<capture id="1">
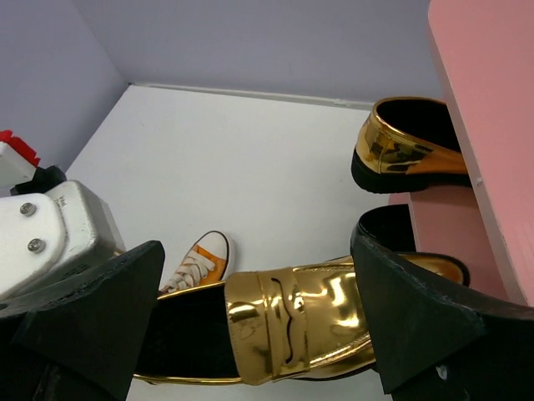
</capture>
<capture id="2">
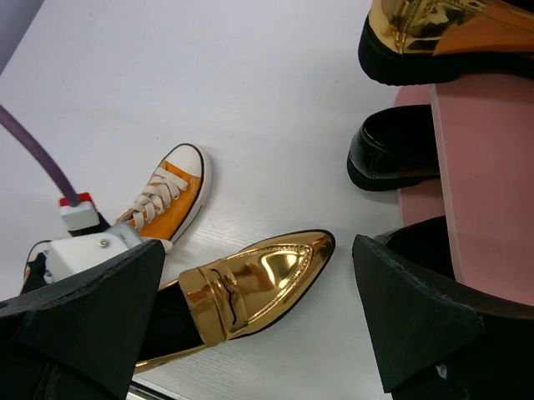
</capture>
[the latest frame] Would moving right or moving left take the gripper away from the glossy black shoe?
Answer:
left
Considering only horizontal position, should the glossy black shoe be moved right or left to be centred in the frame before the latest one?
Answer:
left
